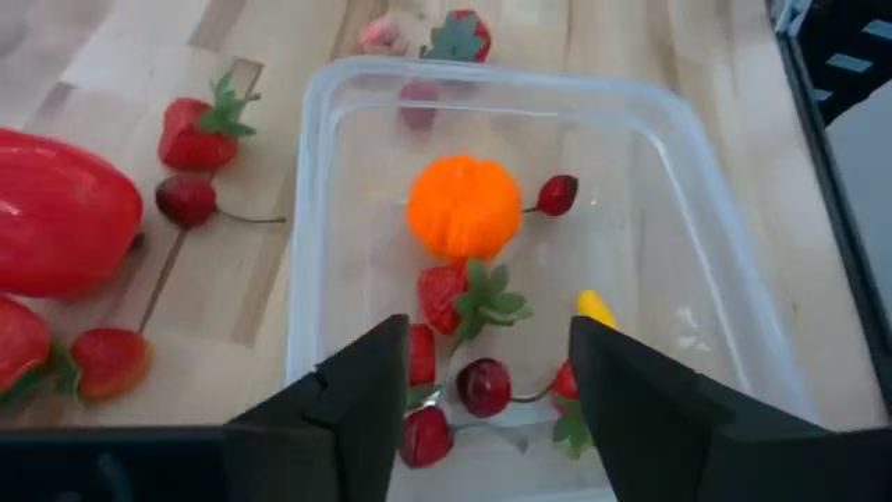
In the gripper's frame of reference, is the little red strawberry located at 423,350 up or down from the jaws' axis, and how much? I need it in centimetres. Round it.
down: 4 cm
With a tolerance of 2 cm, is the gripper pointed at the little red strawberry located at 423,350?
no
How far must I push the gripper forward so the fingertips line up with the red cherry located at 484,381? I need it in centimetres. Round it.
approx. 6 cm
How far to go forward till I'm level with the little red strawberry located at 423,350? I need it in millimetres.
approx. 53 mm
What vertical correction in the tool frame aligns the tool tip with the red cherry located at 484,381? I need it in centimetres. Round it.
down: 5 cm
